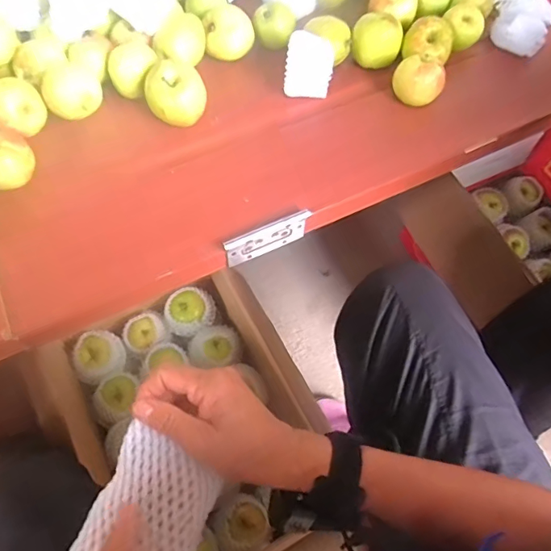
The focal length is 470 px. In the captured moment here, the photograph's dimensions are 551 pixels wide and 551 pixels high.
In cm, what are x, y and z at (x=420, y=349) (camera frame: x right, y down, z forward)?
(14.3, 7.4, 46.7)

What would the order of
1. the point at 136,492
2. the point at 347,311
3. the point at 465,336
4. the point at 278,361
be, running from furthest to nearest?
the point at 278,361
the point at 347,311
the point at 465,336
the point at 136,492

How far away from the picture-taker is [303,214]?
52.9 cm

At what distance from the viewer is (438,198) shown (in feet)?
2.589

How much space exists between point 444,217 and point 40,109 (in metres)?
0.610

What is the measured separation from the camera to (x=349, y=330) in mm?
549

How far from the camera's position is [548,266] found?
877 mm

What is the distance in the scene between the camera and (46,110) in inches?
22.20

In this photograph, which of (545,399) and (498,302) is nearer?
(545,399)

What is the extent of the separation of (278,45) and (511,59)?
337mm

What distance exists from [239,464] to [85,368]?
17.56 inches

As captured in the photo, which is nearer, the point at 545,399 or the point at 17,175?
the point at 17,175

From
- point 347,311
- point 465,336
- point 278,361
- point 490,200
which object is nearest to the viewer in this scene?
point 465,336

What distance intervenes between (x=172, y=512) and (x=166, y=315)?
443 mm

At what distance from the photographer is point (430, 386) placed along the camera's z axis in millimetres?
453

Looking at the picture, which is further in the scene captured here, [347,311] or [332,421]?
[332,421]

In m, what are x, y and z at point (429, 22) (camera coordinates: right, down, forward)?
(0.200, -0.328, 0.631)

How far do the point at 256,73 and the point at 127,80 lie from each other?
0.176 m

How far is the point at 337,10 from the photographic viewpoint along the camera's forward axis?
2.394 ft

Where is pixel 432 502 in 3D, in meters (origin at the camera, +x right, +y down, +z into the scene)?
(0.105, 0.153, 0.315)

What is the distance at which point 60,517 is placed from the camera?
0.363m

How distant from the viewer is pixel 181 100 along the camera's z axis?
55.8 centimetres

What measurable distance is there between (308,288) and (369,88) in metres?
0.429
